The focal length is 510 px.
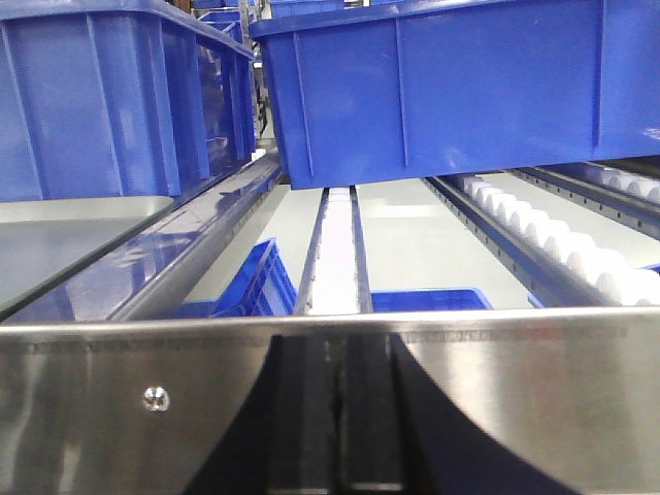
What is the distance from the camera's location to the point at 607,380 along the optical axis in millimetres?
161

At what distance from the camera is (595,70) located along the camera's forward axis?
19.44 inches

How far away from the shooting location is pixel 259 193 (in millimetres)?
534

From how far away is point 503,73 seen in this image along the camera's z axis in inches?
19.57

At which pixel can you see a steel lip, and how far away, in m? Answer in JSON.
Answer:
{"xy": [536, 392], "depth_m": 0.162}

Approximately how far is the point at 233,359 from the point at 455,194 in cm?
39.9

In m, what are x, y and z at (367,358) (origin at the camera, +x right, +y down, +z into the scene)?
(0.007, 0.025, 0.099)

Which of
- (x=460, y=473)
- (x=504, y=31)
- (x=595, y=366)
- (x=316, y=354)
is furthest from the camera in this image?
(x=504, y=31)

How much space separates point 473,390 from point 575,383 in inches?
1.25

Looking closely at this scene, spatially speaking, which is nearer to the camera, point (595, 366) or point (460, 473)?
point (460, 473)

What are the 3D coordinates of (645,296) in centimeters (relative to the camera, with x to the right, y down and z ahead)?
(13.9, 2.9, 22.7)

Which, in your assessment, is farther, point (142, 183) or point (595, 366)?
point (142, 183)

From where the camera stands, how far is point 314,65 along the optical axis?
0.498 metres

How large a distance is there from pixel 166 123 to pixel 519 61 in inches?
13.07

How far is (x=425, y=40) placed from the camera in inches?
19.18

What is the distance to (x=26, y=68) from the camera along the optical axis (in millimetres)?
383

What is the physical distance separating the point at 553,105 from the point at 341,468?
51.0 centimetres

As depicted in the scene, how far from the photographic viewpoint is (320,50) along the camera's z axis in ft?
1.617
